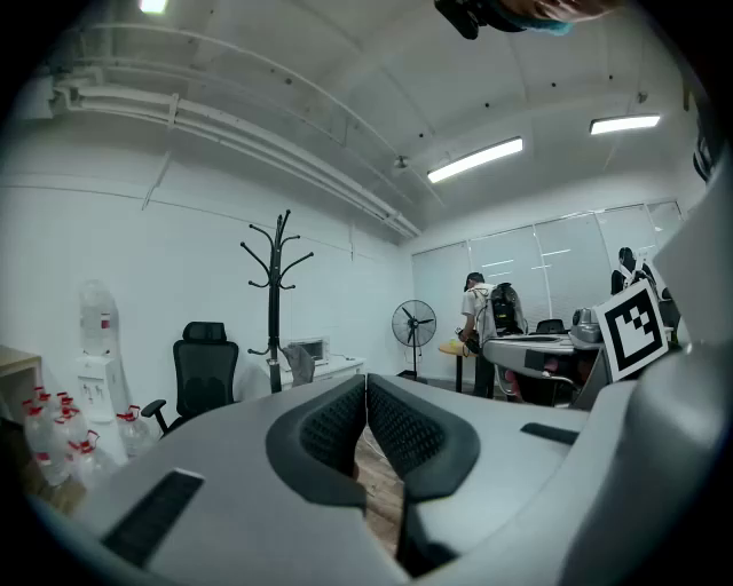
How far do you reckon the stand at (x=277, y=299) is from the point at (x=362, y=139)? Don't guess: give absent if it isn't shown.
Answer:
8.9ft
